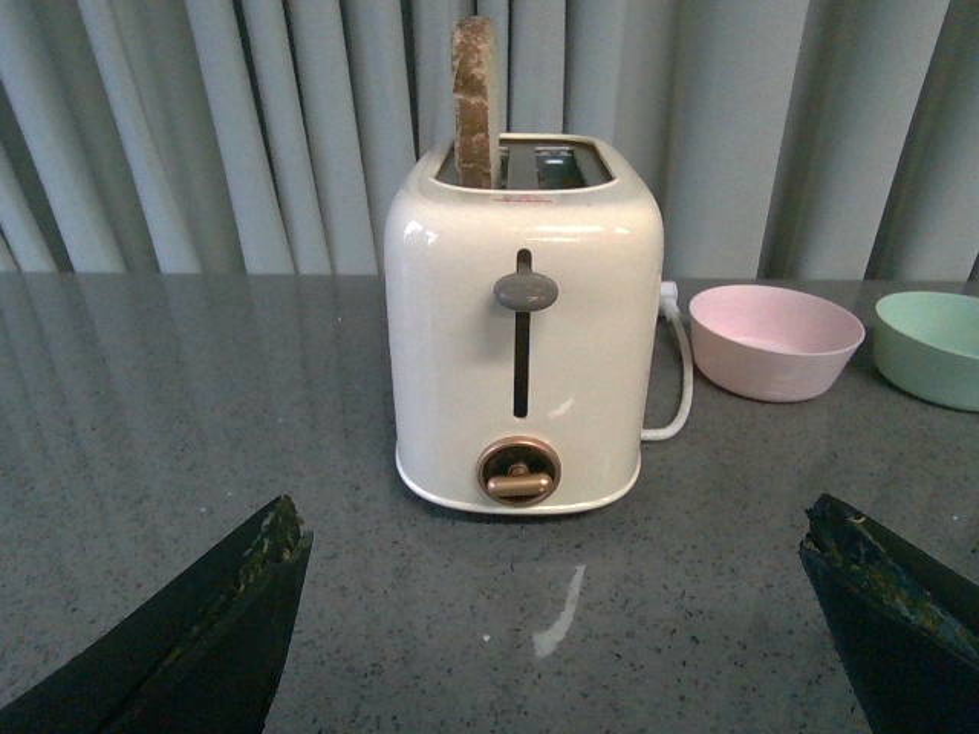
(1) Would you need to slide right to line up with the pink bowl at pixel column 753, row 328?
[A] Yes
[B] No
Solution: [A]
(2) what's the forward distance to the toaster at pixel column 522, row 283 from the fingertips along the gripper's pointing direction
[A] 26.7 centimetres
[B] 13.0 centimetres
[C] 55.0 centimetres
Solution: [B]
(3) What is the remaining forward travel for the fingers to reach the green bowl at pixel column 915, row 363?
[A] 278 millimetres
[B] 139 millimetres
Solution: [A]
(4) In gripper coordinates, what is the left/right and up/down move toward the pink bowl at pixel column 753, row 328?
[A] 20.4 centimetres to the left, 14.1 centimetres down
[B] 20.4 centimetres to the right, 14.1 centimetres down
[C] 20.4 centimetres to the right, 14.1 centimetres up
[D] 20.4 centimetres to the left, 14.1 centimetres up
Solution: [B]
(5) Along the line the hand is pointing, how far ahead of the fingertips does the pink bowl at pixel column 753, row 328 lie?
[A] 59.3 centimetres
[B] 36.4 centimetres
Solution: [B]
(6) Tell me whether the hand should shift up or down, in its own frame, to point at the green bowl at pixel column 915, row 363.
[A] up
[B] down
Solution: [B]
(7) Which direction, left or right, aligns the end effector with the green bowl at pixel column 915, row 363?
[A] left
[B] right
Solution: [B]
